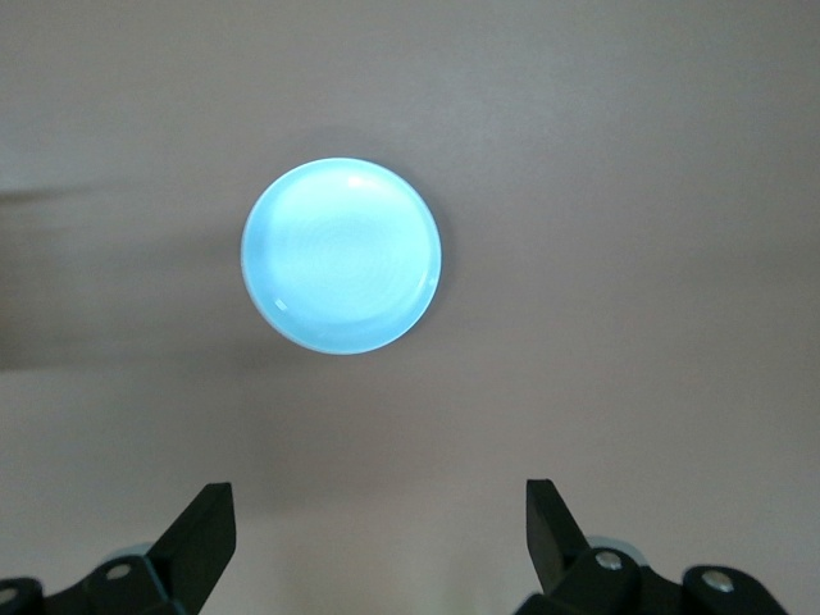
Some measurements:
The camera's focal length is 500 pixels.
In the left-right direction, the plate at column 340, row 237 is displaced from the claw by 6 cm to the left.
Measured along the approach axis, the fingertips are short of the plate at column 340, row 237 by 33 cm.
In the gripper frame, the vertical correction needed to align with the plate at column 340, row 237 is 9 cm up.
